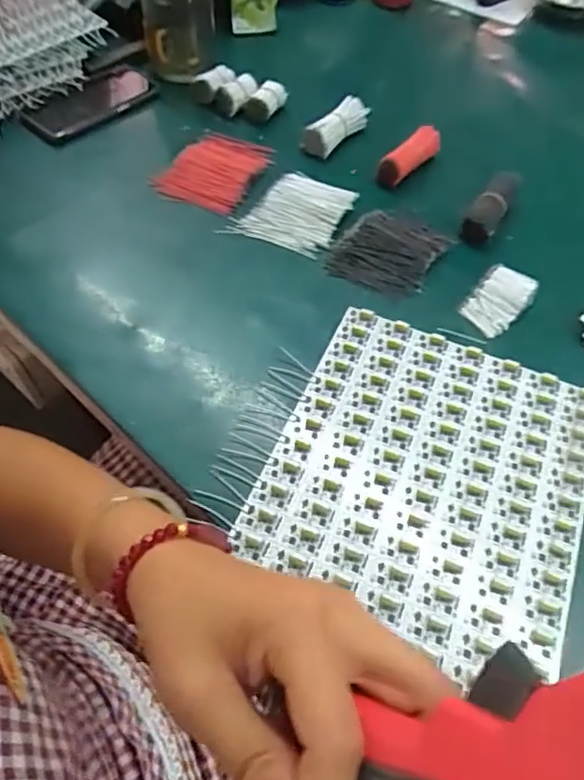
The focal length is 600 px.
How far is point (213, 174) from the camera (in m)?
0.681
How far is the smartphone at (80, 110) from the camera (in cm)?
74.6
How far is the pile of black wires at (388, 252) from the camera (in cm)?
63.0
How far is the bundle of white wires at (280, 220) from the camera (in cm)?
66.4
